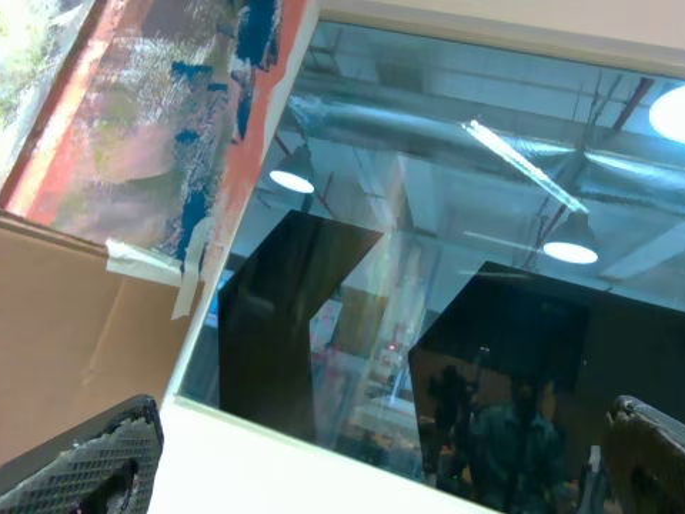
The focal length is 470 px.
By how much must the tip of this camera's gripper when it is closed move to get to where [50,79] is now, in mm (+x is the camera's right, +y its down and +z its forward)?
(-339, -237, 459)

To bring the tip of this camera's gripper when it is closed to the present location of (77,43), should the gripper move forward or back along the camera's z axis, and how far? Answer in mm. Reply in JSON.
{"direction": "forward", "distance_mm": 479}

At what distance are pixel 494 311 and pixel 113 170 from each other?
67.7 centimetres

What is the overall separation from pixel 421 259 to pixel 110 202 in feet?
1.803

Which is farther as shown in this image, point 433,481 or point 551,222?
point 551,222

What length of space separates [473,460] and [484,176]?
548 millimetres

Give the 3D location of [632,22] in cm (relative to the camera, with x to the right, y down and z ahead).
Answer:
(58.1, -47.1, 87.8)

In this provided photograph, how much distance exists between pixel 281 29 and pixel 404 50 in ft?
0.909

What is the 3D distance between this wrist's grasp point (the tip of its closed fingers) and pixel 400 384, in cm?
80.9

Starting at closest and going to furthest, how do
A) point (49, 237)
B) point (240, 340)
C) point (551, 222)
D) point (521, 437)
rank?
point (49, 237) < point (521, 437) < point (551, 222) < point (240, 340)

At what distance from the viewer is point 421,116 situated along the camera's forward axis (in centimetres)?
100.2

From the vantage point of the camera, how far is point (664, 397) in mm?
763

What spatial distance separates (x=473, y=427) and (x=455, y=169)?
1.673 feet

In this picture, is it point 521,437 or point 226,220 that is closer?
point 521,437

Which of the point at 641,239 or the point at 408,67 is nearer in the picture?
the point at 641,239

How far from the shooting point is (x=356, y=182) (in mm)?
995

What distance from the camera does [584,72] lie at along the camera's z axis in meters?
0.951

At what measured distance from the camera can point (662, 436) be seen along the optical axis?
0.072 m

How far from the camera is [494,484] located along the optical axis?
78.8 cm

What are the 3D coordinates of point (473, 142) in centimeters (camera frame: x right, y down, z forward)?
(27.7, -24.3, 96.2)

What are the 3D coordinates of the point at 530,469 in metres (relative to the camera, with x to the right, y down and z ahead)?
(0.327, 0.370, 0.780)

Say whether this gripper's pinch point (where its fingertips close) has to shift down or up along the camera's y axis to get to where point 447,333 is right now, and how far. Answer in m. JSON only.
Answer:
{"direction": "down", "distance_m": 0.112}

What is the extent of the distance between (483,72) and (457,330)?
1.867 feet

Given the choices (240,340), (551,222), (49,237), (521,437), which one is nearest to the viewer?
(49,237)

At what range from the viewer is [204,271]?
3.079 feet

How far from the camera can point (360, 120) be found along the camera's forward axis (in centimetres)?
102.8

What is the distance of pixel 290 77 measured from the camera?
1.063 metres
